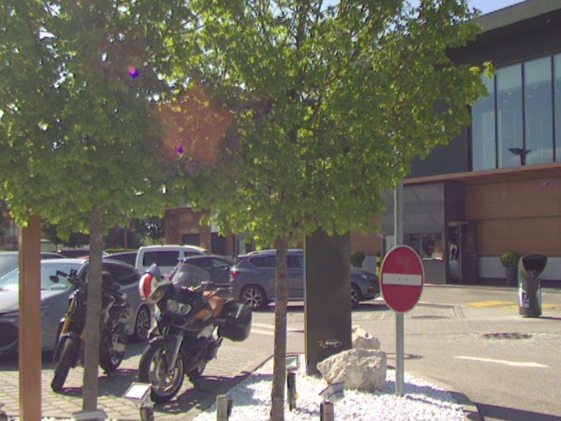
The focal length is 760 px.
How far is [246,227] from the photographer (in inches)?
210

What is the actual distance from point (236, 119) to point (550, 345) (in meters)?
8.91

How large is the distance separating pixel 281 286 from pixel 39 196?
6.90 feet

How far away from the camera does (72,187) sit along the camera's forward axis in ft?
13.9

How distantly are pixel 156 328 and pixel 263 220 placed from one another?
2.41 meters

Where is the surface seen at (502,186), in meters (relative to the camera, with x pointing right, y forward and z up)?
(8.13, 28.88, 0.83)

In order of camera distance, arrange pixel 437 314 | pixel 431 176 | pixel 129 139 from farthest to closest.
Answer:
pixel 431 176 → pixel 437 314 → pixel 129 139

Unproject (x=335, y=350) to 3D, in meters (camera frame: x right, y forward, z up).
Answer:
(0.58, 8.24, -1.44)

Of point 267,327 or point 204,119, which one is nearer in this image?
point 204,119

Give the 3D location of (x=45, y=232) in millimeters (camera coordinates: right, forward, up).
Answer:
(-1721, 5496, -157)

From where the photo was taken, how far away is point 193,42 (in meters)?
4.92

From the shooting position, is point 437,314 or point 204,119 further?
point 437,314

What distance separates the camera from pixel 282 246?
5942 mm

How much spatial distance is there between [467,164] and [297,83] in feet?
86.2

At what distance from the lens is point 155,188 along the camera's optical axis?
449 cm

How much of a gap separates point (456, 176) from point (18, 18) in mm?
27179

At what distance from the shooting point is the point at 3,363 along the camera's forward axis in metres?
10.0

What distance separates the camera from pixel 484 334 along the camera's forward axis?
14.2 meters

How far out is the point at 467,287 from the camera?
27568 mm

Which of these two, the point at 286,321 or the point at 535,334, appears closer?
the point at 286,321

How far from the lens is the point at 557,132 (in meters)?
27.2

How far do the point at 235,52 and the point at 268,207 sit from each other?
109 cm

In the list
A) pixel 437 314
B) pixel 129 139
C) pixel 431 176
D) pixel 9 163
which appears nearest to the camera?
pixel 129 139
